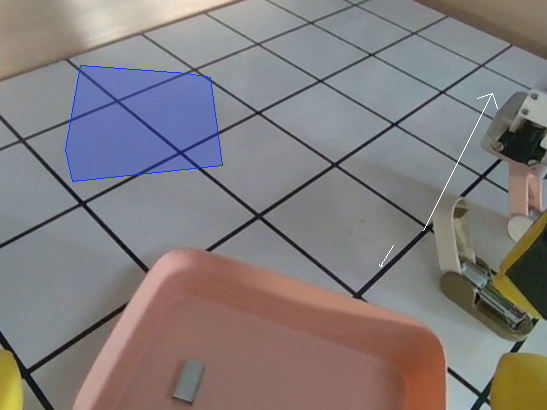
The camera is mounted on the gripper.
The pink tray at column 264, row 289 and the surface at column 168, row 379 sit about 80 mm from each other.
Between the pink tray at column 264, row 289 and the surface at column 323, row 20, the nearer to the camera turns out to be the pink tray at column 264, row 289.
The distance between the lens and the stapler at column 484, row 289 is 352 mm.
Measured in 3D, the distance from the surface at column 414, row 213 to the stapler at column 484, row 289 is 94 mm.
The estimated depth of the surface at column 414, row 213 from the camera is 426 mm.
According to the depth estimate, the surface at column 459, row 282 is 357 mm from the camera.
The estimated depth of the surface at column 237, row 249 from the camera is 374 mm.
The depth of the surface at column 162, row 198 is 400 mm.
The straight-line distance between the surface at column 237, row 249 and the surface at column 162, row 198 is 79 mm.
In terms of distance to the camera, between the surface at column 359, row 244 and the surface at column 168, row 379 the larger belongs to the surface at column 359, row 244.
